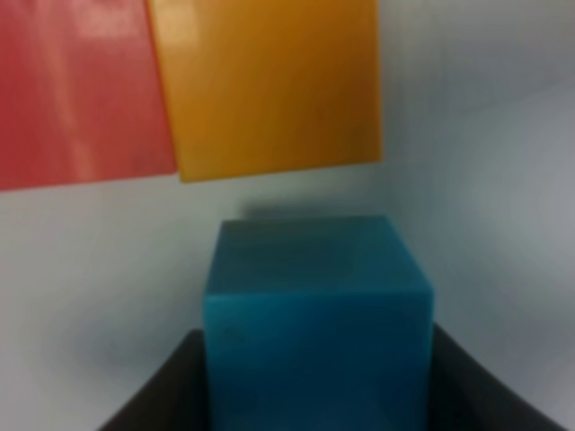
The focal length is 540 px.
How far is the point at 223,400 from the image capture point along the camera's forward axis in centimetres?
9.9

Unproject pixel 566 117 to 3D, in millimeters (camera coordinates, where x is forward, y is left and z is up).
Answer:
(148, -76, 28)

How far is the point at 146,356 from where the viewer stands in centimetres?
15.8

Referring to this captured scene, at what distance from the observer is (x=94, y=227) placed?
0.143 metres

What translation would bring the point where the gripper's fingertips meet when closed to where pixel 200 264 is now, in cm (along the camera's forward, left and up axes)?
(3.0, 2.8, 1.8)

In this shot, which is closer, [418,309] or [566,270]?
[418,309]

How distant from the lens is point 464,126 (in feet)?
0.479

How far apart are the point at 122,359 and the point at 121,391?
1.1 centimetres

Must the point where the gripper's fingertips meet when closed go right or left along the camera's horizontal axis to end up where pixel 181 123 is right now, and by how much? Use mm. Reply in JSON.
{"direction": "left", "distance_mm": 24}

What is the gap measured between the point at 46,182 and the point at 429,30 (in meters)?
0.097

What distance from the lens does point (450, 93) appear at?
0.143 meters

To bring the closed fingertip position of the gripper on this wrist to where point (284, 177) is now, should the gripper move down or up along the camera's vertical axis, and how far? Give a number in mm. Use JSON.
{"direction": "up", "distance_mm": 42}

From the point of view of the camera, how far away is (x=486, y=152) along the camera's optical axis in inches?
5.87

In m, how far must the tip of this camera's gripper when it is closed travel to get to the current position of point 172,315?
0.051

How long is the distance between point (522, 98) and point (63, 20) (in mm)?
113

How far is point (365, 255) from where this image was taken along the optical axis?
0.354ft

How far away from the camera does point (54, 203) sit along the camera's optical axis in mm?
140

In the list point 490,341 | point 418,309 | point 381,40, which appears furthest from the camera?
point 490,341

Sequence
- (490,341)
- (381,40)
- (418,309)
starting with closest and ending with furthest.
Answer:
(418,309) < (381,40) < (490,341)

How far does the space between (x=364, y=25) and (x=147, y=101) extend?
0.042 m

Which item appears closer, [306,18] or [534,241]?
[306,18]

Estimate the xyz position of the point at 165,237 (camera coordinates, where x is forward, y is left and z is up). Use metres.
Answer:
(0.146, 0.032, -0.005)

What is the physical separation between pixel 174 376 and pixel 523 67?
0.116 metres

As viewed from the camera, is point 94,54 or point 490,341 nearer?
point 94,54

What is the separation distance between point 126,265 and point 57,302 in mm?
21

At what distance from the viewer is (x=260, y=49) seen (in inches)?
3.82

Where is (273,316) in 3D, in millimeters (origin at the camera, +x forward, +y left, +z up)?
(94, 2, -17)
